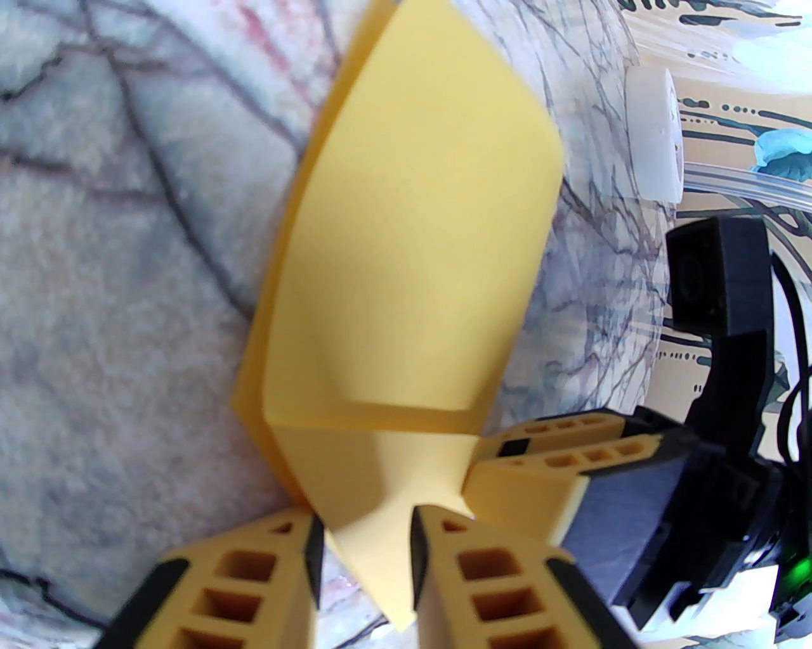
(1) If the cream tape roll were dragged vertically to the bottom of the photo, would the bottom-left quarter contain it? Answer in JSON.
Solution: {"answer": "no"}
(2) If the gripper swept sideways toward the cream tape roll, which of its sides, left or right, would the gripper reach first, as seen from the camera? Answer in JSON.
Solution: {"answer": "left"}
